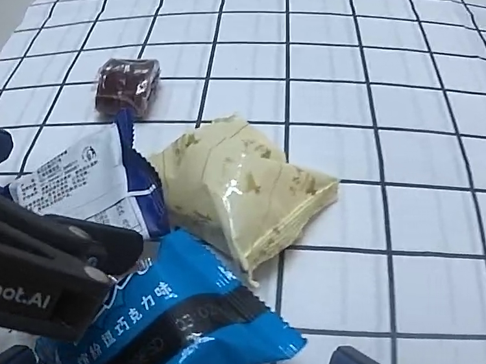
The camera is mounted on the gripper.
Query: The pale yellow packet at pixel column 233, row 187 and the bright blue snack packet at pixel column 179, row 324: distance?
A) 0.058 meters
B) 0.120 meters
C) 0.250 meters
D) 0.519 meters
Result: A
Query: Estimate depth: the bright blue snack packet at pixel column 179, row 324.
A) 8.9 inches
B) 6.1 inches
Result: B
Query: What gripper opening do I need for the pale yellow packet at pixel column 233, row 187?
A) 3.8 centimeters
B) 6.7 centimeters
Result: B
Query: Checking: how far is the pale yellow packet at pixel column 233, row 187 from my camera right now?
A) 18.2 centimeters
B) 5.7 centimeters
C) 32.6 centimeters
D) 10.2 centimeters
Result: A
